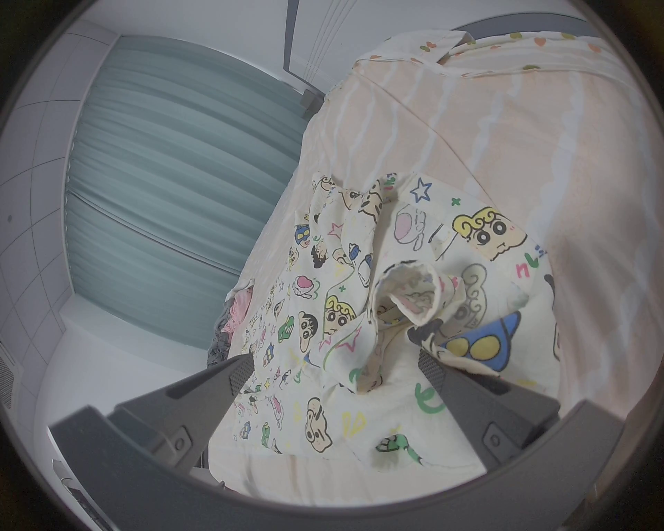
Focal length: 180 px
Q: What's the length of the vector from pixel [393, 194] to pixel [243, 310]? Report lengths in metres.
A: 0.698 meters
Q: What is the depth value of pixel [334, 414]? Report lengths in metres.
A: 0.116 meters
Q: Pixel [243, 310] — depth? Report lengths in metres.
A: 0.668 meters
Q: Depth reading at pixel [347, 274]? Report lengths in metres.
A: 0.212 meters
